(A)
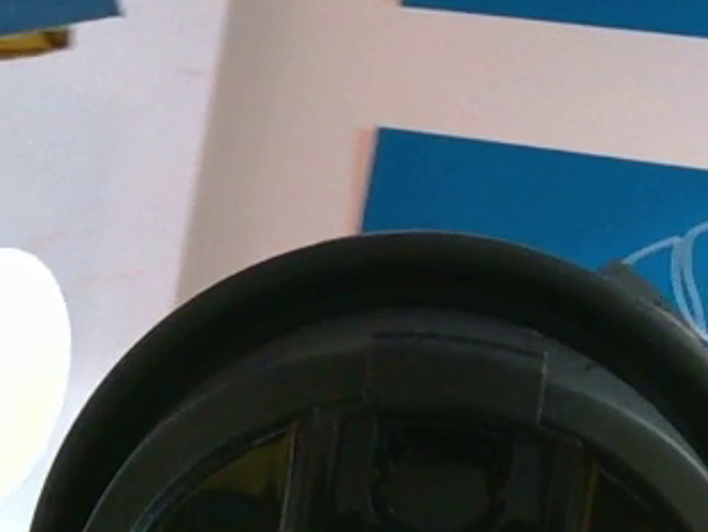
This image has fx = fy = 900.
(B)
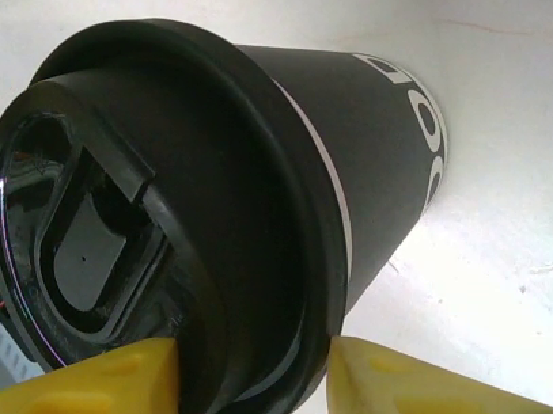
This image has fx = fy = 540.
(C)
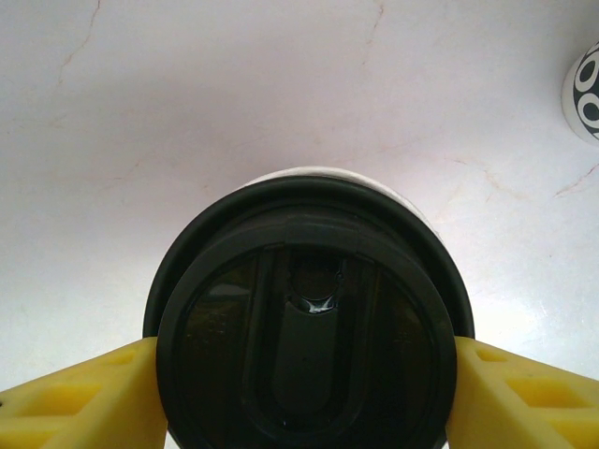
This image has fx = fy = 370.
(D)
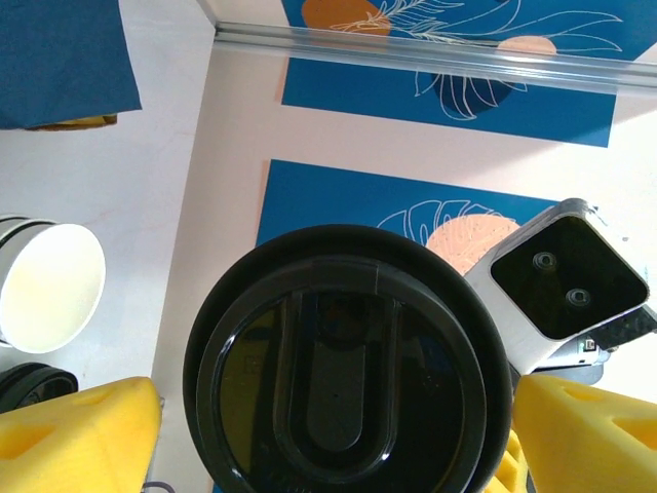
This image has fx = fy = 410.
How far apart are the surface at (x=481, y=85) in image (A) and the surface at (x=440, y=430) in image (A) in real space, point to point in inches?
29.5
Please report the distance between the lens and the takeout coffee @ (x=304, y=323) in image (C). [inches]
3.2
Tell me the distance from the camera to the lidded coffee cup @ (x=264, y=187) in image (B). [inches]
3.5
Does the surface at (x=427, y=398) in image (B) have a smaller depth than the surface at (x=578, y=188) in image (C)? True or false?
True
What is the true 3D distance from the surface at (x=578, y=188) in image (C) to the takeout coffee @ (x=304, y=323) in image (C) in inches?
8.5
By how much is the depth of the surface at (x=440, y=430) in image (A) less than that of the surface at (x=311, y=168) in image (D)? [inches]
27.9
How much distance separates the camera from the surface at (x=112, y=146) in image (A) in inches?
24.9
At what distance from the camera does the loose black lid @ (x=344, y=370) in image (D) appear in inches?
3.6
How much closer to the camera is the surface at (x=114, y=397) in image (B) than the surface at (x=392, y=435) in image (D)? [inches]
0.8
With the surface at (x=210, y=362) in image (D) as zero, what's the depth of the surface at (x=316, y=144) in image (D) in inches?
27.2
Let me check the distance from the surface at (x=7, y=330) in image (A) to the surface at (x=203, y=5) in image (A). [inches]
19.2
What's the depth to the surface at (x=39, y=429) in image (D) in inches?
2.8
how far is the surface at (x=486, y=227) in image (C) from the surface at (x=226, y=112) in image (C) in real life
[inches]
6.6
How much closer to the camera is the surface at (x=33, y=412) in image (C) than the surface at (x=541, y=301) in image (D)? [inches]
3.6
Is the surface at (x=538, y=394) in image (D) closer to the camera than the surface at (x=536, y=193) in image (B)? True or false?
True
